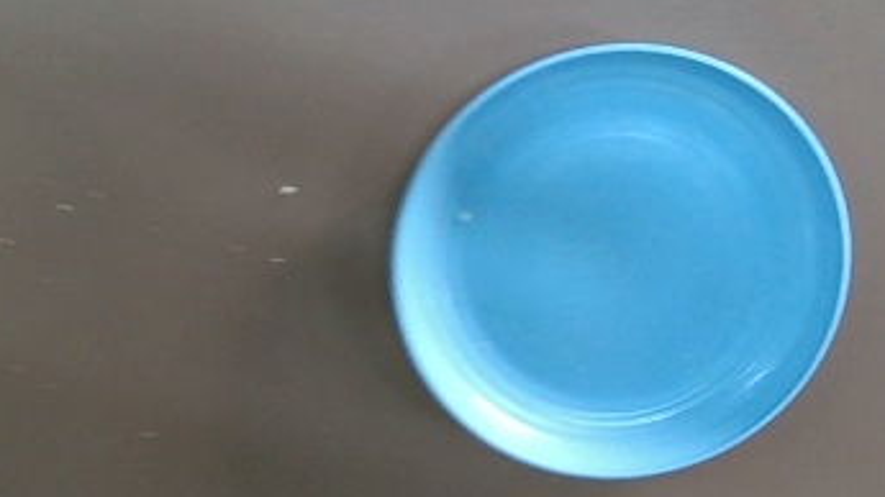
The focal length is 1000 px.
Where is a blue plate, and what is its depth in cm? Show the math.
Pixel: (622, 244)
Edge pixels: (393, 261), (850, 261)
Size in the image = 850 - 393 = 457 px
Real size ≈ 19.7 cm
Depth = focal length · real size / size in the image = 1000 · 19.7 / 457 = 43.1 cm
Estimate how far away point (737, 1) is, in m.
0.422
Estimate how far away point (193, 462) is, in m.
0.490
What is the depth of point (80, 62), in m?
0.433
